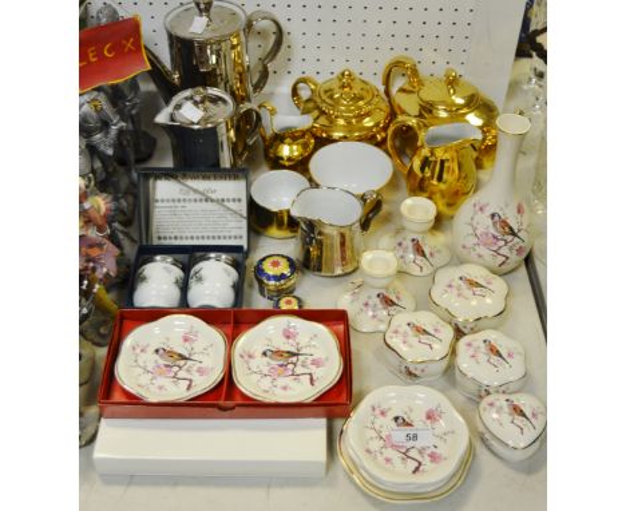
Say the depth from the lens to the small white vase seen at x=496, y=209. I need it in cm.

Roughly 131.3 cm

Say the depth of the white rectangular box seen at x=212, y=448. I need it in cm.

Roughly 115.2 cm

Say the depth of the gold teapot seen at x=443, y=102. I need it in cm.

Roughly 144.8 cm

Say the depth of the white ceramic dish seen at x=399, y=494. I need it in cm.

Roughly 112.0 cm

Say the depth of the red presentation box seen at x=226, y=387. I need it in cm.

Roughly 118.9 cm

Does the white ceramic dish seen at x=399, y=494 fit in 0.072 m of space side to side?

No

